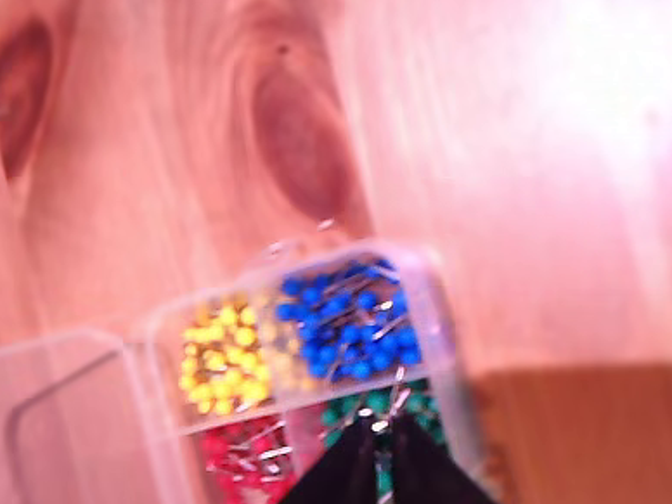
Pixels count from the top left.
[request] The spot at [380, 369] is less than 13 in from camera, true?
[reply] Yep.
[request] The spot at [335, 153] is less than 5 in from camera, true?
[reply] Nope.
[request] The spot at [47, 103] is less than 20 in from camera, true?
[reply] Yep.
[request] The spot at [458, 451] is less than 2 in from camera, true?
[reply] Nope.
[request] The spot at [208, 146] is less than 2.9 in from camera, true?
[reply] Nope.
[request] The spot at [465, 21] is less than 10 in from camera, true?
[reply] Yep.
